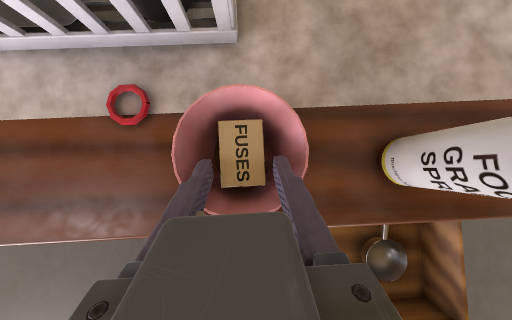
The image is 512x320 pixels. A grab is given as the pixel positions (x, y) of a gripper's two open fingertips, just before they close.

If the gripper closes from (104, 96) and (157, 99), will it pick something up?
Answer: Yes

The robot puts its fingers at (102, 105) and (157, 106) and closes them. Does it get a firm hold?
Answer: Yes

